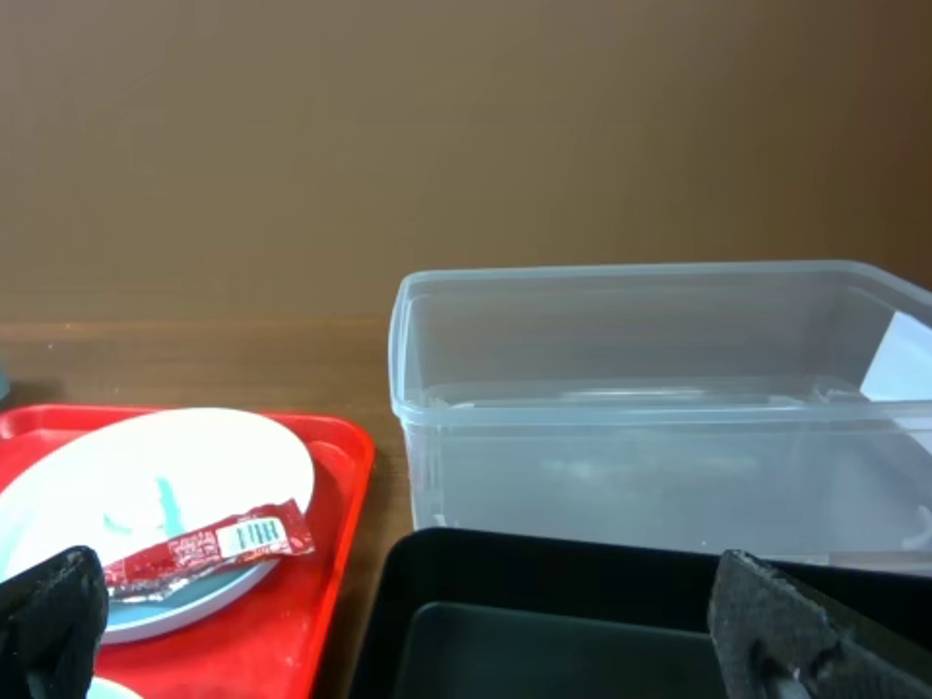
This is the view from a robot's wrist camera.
Q: How far in front of the tool tip does the shallow black tray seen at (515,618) sit along the tool axis, ignoring sideways offset in centimetres?
A: 14.8 centimeters or so.
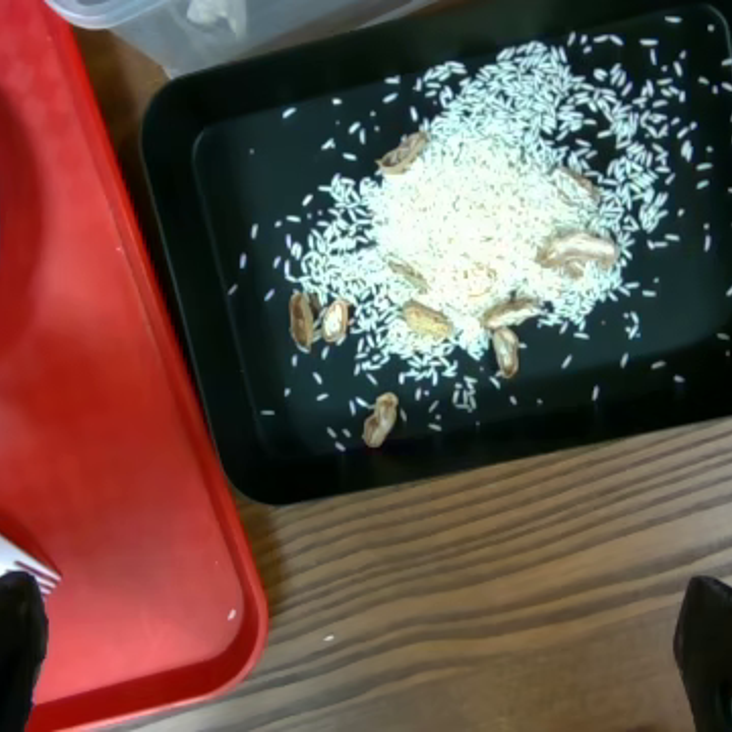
Q: How far in front of the tool tip does the shallow black tray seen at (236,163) sit along the tool axis, ignoring sideways offset in centimetres?
A: 24.8 centimeters or so.
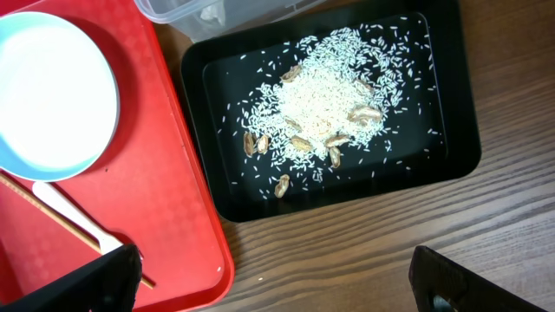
Q: How far in front of the tool tip does the shallow black tray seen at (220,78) sit along the tool axis, ignoring sideways offset in centimetres?
A: 24.8 centimeters or so.
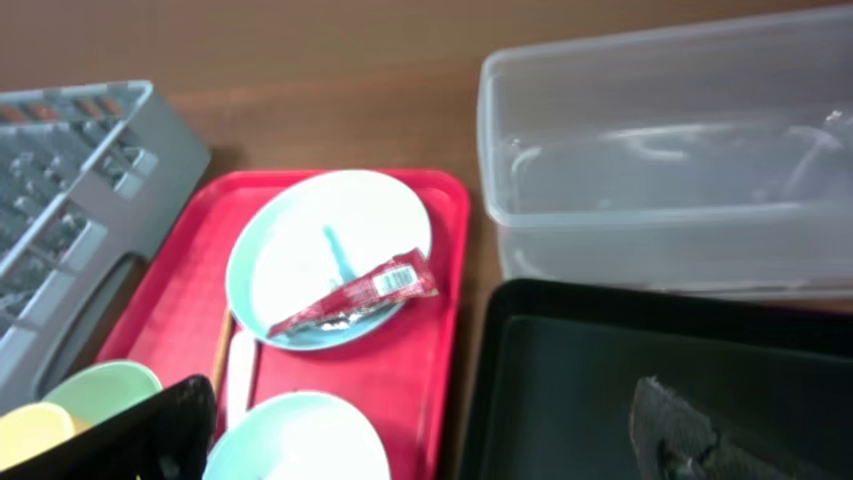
Q: How far in front of the tool tip does the shallow black tray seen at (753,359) sit along the tool axis, ignoring sideways offset in centimetres?
A: 15.1 centimeters or so.
